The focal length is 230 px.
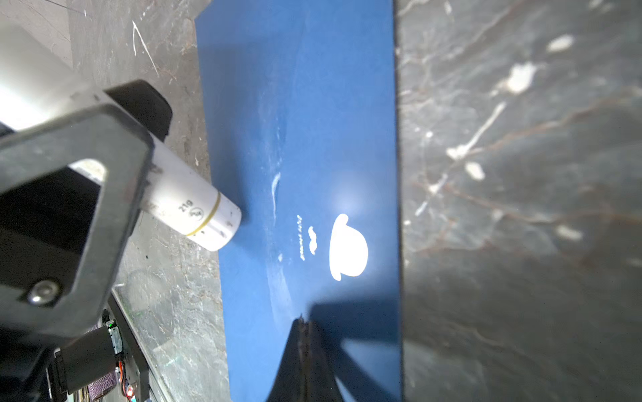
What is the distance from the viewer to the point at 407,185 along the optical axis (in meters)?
0.067

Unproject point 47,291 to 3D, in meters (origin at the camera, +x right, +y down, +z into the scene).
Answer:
(-0.090, 0.029, 0.078)

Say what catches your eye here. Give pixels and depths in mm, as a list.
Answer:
- envelope (313,104): 84 mm

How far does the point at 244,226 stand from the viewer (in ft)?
0.394

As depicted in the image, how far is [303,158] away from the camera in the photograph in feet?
0.293

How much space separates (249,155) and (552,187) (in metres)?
0.103

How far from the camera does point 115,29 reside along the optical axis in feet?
0.737

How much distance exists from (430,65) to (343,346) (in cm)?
9.3

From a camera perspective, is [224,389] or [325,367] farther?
[224,389]

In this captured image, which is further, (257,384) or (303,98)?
(257,384)

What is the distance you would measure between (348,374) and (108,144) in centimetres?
11.0

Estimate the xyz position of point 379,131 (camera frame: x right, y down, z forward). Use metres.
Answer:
(0.022, -0.020, 0.070)

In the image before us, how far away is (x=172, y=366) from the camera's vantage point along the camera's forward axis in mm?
224

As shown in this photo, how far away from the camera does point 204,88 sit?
0.130 m

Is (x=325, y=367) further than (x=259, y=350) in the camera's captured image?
No

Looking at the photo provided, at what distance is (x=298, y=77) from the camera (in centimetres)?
8.7

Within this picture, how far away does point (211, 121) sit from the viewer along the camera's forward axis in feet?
0.423

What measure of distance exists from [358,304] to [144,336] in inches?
12.68
